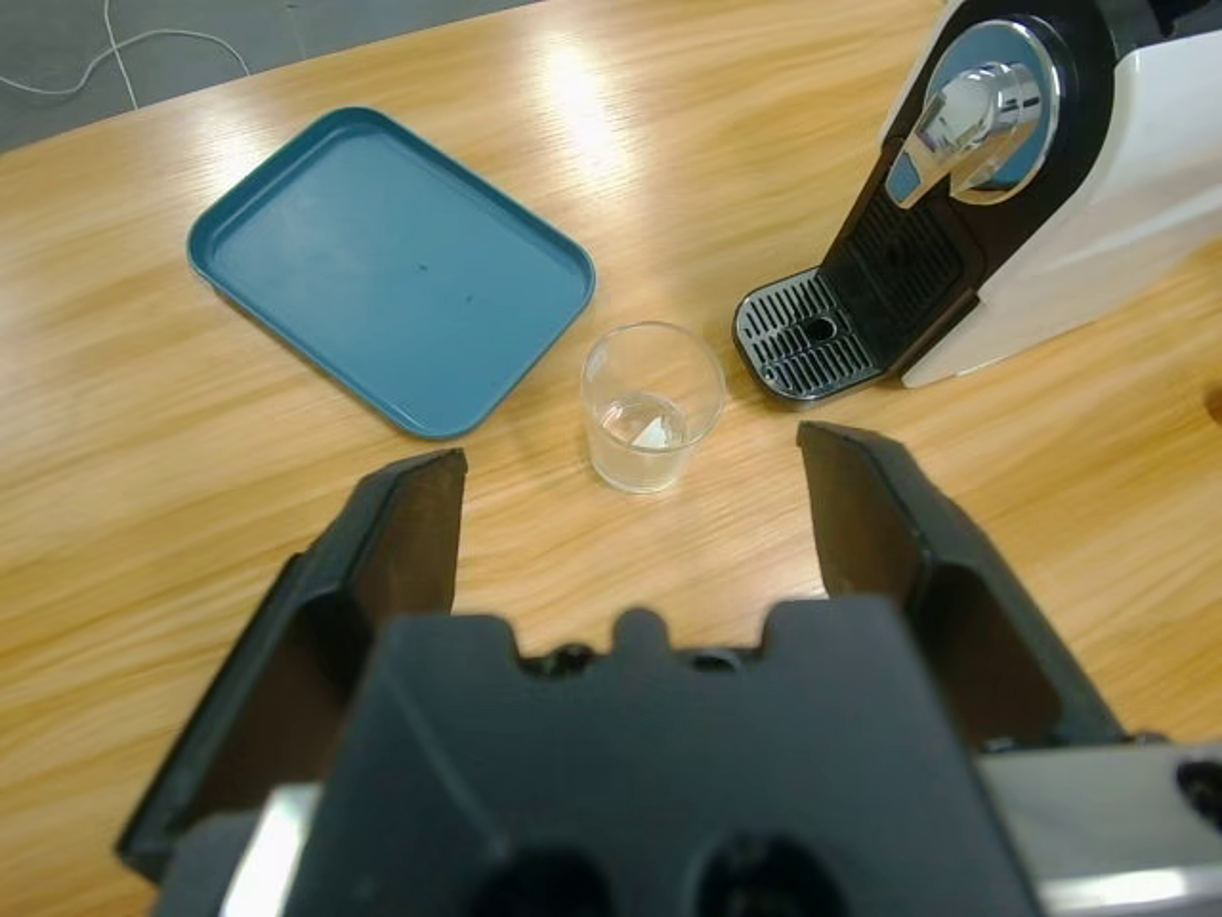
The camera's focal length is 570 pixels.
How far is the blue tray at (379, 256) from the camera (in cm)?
40.3
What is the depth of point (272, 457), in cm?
34.1
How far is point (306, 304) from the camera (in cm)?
36.9
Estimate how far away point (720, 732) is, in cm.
4.8
